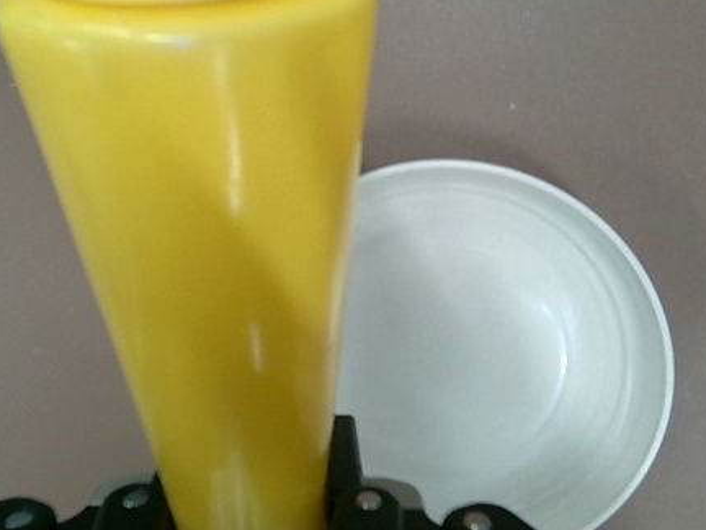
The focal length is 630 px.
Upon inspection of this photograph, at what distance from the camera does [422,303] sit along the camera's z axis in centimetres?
31.1

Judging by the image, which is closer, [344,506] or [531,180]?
[344,506]

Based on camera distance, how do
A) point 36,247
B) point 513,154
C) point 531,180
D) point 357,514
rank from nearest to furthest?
point 357,514
point 531,180
point 513,154
point 36,247

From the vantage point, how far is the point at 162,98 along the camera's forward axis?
0.207 feet

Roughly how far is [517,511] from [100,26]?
319mm

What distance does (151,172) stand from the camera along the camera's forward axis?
2.64 inches

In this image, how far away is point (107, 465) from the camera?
360 millimetres

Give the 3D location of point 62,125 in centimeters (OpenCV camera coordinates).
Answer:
(-3.2, -1.5, 6.7)

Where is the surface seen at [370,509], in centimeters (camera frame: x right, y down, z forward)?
(0.3, 4.4, 11.8)

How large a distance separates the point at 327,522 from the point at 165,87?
0.098 metres

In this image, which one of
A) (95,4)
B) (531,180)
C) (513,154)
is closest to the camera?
(95,4)

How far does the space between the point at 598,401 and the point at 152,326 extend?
275mm

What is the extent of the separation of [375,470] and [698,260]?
0.186 meters

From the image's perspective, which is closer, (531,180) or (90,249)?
(90,249)

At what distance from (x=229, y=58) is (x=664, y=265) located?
287mm

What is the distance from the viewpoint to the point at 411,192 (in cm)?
28.7

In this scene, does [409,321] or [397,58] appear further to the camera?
[409,321]

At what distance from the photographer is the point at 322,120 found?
73mm

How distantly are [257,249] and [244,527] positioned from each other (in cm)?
6.2

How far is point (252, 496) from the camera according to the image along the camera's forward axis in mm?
106

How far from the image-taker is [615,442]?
305 mm

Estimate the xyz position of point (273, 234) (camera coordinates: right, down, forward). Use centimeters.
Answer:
(-0.9, -0.4, 7.4)

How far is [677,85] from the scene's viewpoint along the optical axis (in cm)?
28.3
